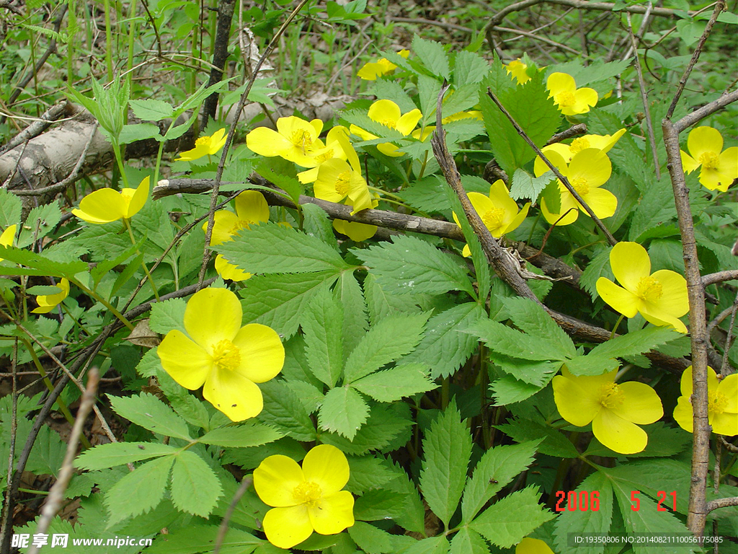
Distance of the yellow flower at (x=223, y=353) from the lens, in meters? 0.188 m
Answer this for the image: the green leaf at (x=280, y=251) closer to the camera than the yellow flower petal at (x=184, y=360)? No
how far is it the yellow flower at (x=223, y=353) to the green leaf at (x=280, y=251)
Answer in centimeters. 5.0 cm
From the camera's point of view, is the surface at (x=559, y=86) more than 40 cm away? No
